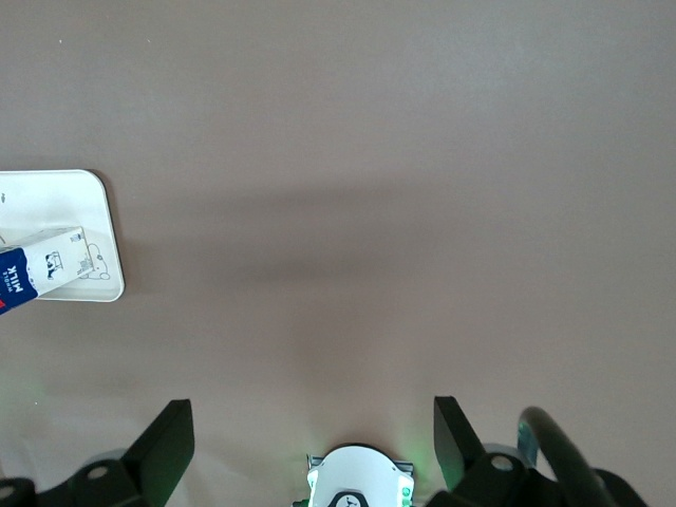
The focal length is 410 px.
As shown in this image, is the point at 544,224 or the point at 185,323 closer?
the point at 544,224

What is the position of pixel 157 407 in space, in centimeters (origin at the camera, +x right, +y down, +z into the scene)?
(-33.8, 28.1, 75.1)

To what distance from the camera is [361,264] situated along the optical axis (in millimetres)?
600

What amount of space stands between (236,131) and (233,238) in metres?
0.156

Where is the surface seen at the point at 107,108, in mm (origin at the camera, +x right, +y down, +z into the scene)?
(-340, -214, 590)

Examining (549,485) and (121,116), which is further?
(121,116)

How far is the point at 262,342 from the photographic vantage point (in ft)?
2.200

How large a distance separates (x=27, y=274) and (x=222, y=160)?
0.310 meters

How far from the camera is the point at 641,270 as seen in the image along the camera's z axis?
0.539 metres

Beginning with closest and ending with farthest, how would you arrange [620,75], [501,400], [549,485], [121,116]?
[549,485] < [620,75] < [121,116] < [501,400]

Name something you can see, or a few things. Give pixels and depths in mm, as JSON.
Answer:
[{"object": "milk", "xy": [37, 271], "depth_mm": 574}]

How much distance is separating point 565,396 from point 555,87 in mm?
443

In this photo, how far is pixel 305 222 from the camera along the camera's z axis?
595 mm

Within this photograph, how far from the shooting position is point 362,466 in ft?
2.218

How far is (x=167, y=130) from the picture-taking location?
0.585m

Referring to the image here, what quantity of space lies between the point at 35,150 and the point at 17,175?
0.181 ft

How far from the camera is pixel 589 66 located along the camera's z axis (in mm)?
478

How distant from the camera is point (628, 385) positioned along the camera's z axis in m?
0.591
